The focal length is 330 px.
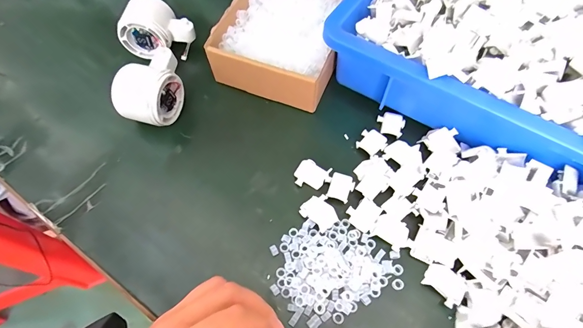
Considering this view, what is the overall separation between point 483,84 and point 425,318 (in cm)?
20.8

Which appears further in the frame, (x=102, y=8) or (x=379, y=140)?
(x=102, y=8)

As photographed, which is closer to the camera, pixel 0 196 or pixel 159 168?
pixel 159 168

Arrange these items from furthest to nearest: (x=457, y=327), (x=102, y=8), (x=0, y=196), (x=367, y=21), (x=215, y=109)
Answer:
(x=0, y=196) > (x=102, y=8) > (x=215, y=109) > (x=367, y=21) > (x=457, y=327)

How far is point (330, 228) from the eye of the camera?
0.31m

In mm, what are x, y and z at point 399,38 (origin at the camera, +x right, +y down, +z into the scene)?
(110, -129, 339)

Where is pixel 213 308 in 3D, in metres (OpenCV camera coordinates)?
(-0.050, 0.092, 0.212)

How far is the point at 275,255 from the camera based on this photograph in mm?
302

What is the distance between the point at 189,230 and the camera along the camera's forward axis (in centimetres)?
31.4

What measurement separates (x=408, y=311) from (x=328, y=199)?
118 millimetres

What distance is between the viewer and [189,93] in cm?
40.3

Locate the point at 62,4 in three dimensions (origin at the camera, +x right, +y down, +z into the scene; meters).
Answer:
(-0.350, -0.244, 0.505)

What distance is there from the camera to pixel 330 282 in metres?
0.28

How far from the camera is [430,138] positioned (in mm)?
343

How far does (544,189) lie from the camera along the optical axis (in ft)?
0.91

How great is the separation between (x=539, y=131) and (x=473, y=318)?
167 mm

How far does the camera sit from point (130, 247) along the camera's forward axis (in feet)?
0.99

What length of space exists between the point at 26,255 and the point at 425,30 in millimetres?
941

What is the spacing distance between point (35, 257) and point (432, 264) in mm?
897

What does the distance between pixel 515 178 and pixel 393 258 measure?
12.7 cm

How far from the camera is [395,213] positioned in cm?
31.3

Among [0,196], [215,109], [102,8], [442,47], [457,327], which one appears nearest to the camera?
[457,327]

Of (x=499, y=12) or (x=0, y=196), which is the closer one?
(x=499, y=12)
